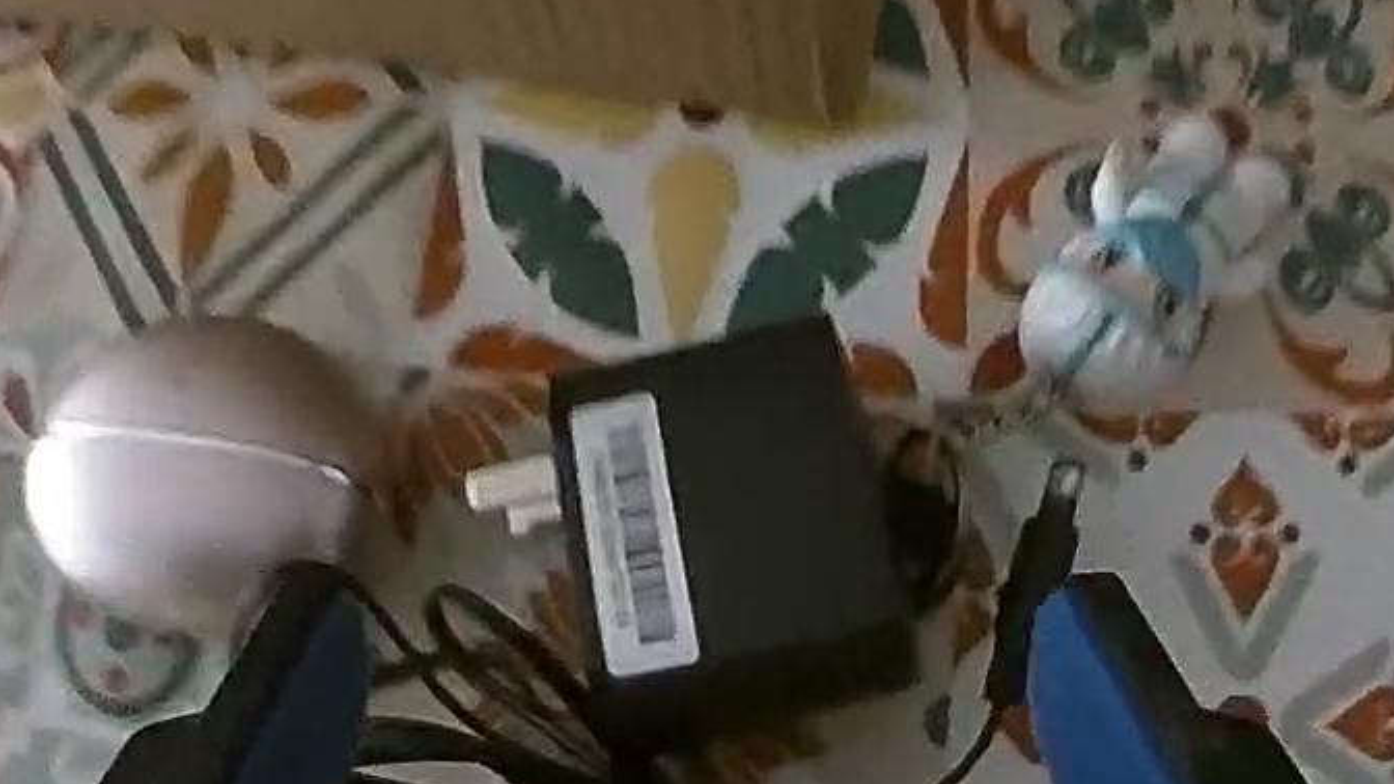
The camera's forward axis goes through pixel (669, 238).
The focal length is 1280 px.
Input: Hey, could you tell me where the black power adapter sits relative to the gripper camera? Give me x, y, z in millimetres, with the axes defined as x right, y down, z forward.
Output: 5, 33, 160
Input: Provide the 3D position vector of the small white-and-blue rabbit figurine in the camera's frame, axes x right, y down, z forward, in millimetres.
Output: 64, 1, 174
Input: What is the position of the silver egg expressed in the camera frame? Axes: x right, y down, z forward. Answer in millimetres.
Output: -74, 32, 179
